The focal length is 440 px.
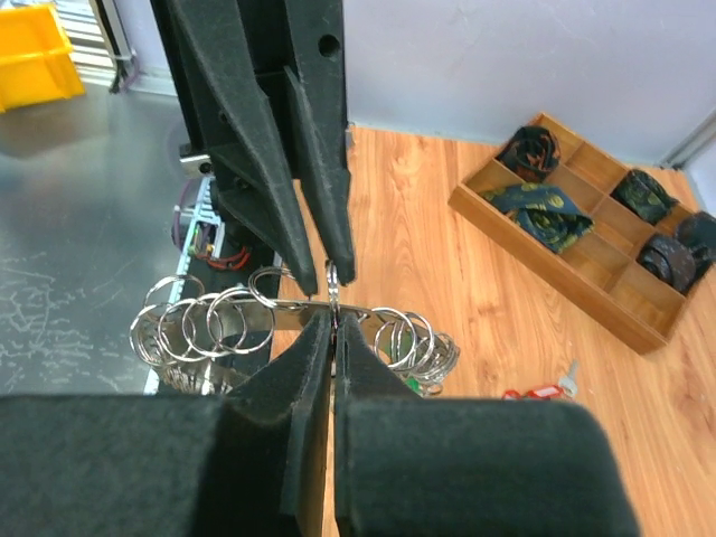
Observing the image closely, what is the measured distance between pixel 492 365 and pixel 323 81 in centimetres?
48.5

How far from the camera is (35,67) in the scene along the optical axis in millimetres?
608

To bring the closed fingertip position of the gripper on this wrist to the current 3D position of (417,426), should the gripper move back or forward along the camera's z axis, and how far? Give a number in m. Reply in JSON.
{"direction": "back", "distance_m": 0.117}

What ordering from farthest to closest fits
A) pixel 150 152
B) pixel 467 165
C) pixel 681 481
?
pixel 467 165 > pixel 150 152 > pixel 681 481

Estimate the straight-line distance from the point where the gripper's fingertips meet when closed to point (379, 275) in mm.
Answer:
449

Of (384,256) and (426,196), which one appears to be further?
(426,196)

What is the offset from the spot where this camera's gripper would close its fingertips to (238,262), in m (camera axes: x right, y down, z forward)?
(-0.144, -0.024, 0.417)

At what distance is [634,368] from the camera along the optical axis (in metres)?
0.582

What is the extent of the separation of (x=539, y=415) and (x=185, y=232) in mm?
607

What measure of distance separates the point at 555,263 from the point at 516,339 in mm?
122

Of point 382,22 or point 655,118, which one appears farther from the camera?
point 655,118

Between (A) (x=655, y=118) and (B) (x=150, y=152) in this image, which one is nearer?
(B) (x=150, y=152)

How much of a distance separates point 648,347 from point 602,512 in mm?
670

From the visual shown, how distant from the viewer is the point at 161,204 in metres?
0.603

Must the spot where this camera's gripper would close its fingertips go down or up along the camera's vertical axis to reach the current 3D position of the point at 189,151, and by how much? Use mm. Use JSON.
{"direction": "up", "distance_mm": 71}

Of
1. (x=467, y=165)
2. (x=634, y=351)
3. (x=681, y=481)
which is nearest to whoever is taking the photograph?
(x=681, y=481)

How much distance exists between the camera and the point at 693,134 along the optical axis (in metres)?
0.799

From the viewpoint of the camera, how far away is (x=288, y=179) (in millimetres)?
142

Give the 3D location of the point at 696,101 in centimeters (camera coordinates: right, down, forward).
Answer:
(58.8, -28.3, 74.1)

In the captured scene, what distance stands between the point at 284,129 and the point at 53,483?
0.167m

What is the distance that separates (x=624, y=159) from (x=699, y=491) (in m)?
0.608

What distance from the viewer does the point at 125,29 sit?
663mm

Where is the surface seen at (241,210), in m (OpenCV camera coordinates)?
(-0.049, -0.023, 0.186)

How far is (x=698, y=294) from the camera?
0.663 meters

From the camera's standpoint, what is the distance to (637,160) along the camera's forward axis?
0.862 m

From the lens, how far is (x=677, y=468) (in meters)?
0.522

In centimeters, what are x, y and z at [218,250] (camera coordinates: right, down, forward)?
(-18.0, -2.1, 57.6)
